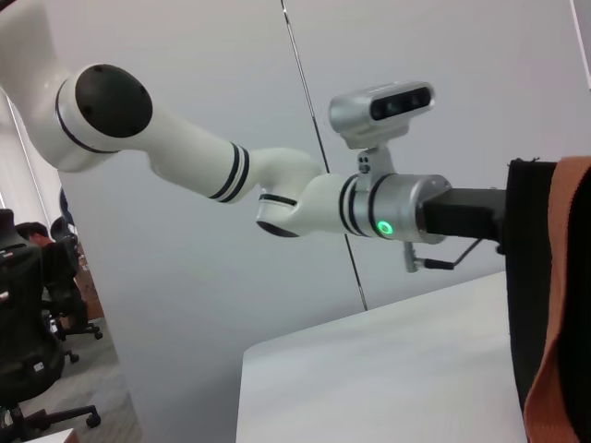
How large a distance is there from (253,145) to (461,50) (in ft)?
1.068

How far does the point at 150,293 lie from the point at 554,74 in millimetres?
664

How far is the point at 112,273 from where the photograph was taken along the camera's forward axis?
0.814m

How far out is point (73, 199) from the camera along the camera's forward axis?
2.628 feet

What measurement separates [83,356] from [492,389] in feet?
10.240

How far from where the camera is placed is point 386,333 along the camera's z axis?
27.35 inches

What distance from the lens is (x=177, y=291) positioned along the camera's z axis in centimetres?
82.1

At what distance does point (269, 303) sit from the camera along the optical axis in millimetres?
831

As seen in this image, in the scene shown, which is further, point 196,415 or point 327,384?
point 196,415

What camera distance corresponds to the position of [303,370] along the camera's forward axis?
2.113ft

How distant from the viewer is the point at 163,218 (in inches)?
31.88

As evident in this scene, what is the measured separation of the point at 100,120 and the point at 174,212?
15.02 inches

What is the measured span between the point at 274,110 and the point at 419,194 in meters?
0.415

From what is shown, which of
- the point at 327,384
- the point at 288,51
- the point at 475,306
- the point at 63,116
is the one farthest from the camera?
the point at 288,51

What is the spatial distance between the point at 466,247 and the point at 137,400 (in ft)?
1.772

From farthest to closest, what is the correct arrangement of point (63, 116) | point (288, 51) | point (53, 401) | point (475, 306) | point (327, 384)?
point (53, 401), point (288, 51), point (475, 306), point (327, 384), point (63, 116)

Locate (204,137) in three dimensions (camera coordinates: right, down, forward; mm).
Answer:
(-88, -78, 509)

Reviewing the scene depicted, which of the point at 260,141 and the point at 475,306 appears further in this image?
the point at 260,141

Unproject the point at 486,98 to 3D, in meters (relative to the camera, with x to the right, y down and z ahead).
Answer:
(0.266, -0.180, 0.812)

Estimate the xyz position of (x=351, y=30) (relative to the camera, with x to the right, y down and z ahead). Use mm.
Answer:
(70, -272, 794)

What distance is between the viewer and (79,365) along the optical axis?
304.1cm

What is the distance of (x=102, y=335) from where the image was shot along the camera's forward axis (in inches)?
139.61

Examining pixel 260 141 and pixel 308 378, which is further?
pixel 260 141
